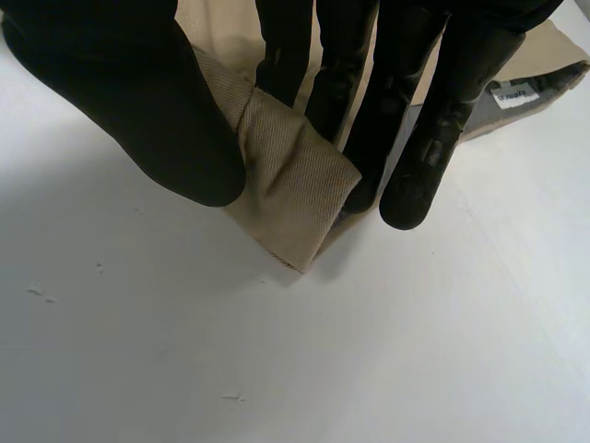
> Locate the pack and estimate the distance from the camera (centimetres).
not in the image
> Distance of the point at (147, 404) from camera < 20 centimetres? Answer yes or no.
yes
